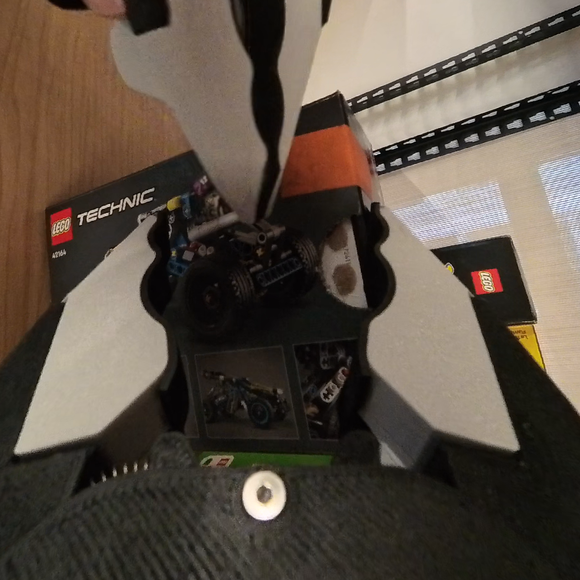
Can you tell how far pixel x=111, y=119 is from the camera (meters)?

0.272 m

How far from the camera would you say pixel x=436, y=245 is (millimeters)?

612 mm

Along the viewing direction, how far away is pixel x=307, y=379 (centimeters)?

15.1 cm

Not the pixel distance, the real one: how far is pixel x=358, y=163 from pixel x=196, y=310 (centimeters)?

9.7 cm

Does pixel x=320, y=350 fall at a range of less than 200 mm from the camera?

yes

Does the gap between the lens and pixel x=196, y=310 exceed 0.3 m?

no

